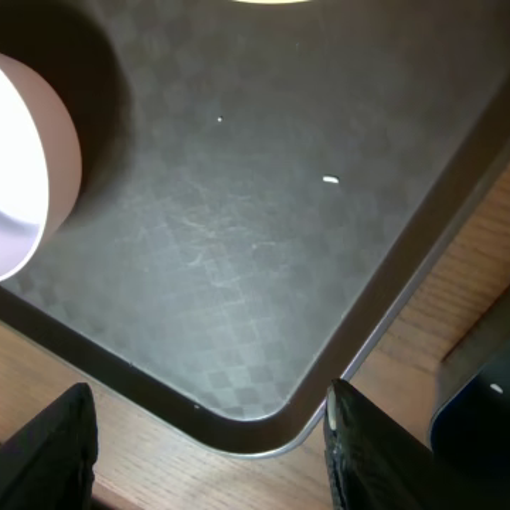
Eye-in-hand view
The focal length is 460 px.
The distance from the gripper fingertips to the tray @ x=305, y=129 is what?

~14.4 cm

